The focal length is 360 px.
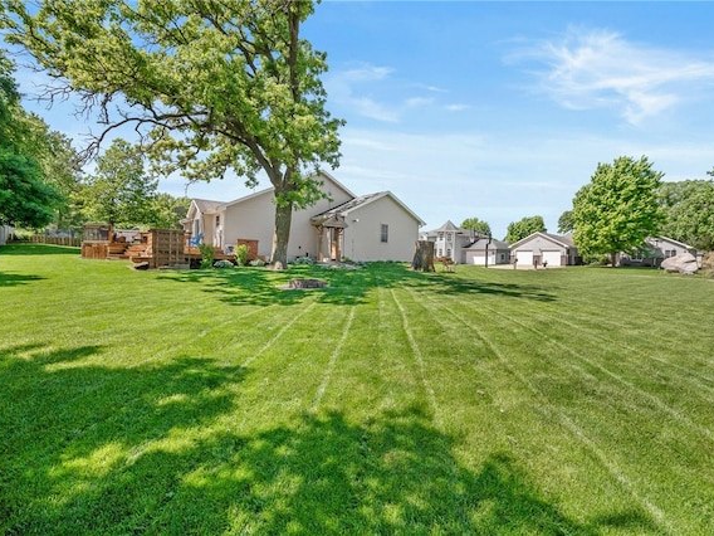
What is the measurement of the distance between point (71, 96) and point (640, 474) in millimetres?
17082

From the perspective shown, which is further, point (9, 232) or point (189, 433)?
point (9, 232)

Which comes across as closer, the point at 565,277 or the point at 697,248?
the point at 565,277

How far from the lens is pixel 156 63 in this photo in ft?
38.1

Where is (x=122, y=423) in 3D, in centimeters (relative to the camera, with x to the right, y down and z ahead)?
(-194, 128, 289)

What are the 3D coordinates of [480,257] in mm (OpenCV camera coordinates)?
(18604, -1615, 54354)

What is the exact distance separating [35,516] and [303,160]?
1416 centimetres

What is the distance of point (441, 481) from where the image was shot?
2.43 m

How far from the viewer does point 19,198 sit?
18826 millimetres

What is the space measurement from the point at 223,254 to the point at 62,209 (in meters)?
14.9

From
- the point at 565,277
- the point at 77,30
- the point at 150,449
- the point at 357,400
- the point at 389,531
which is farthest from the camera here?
the point at 565,277

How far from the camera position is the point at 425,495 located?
230cm

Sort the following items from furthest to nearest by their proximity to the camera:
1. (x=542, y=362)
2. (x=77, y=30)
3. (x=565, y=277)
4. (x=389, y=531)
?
1. (x=565, y=277)
2. (x=77, y=30)
3. (x=542, y=362)
4. (x=389, y=531)

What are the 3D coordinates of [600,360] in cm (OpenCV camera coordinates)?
(331, 126, 496)

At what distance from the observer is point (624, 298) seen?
11.4 metres

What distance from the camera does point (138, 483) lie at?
88.5 inches

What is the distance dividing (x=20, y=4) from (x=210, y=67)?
6240 mm

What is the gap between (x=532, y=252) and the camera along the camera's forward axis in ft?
164

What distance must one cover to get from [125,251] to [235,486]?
20.5m

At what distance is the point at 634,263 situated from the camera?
44.4 metres

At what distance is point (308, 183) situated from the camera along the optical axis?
15.1 meters

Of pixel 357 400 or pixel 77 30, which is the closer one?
pixel 357 400

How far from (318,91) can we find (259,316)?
1398cm
